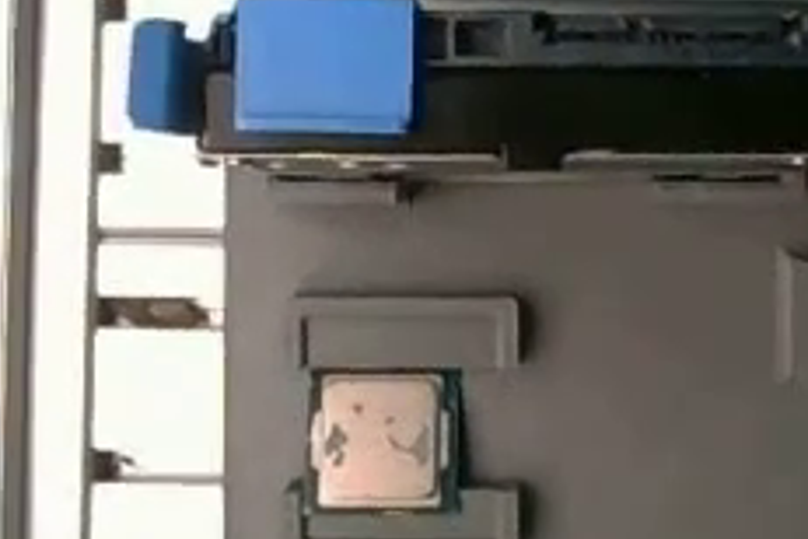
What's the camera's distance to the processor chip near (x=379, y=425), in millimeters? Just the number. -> 344
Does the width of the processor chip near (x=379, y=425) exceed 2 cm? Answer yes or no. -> yes
